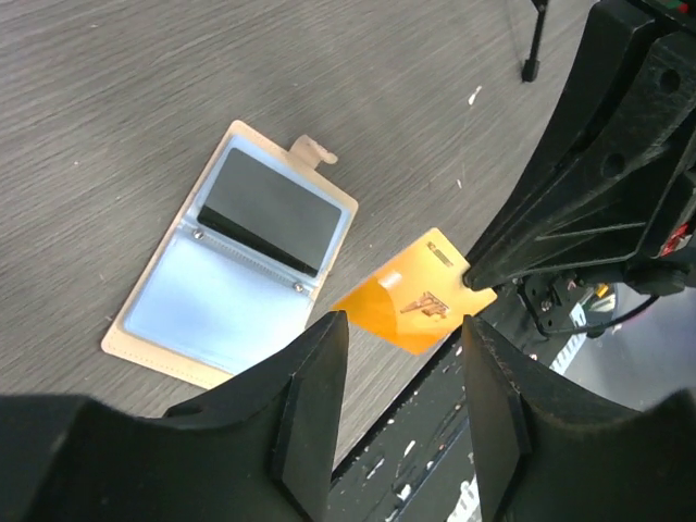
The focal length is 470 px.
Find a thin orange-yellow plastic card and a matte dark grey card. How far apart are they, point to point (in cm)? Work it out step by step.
Thin orange-yellow plastic card: at (412, 302), depth ≈ 20.7 cm
Matte dark grey card: at (269, 209), depth ≈ 30.7 cm
Gap in the image plane ≈ 10.7 cm
Depth gap = 30.7 − 20.7 = 10.0 cm
Straight-line distance = √(gap in the image plane² + depth gap²) = √(10.7² + 10.0²) = 14.6 cm
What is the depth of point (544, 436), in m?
0.057
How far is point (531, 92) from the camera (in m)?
0.491
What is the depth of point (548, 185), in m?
0.190
